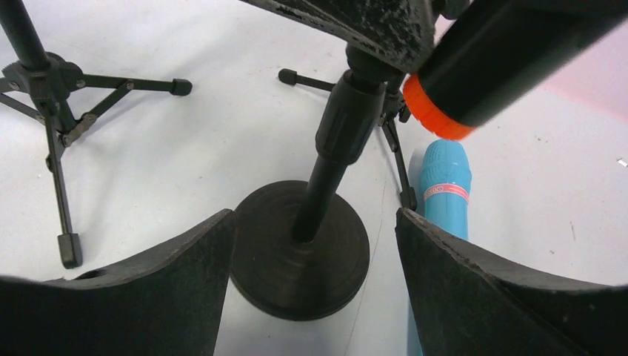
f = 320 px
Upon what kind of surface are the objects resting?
The objects are resting on a smooth, white surface.
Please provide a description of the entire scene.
A black stand with a round base rises from a white surface, with a dark cylindrical object with an orange end near its top. Black tripod legs are visible at the left and behind the stand, and a blue cylindrical object with a pink band lies to the right. Two dark gripper fingers extend into the view from the lower corners.
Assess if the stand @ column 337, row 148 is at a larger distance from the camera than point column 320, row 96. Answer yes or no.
no
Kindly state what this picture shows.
The picture shows a gripper's dark fingers in front of a round-based black stand, with black tripod legs and a blue cylindrical object nearby on a white surface.
